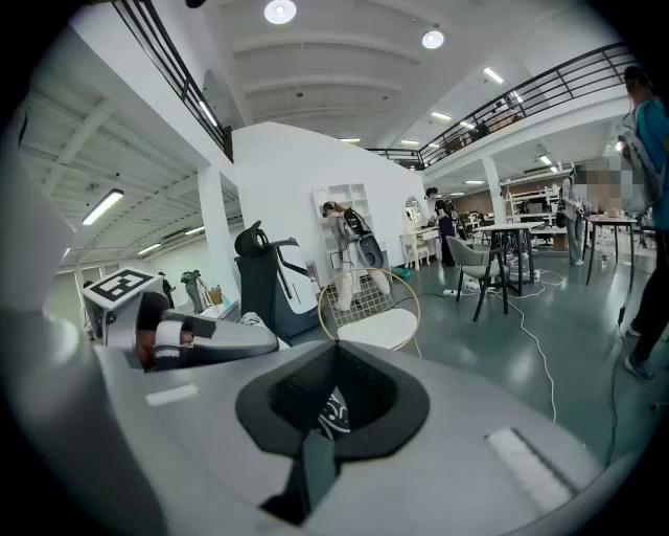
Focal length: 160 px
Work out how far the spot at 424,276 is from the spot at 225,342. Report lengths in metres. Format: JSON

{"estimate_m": 2.886}

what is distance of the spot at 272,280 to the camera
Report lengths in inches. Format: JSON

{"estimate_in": 26.2}

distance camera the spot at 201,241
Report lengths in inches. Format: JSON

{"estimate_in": 125.7}

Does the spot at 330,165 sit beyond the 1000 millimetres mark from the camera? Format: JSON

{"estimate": true}

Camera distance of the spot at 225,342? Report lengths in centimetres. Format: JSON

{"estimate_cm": 9.8}

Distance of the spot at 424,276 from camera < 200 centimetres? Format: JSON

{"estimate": false}

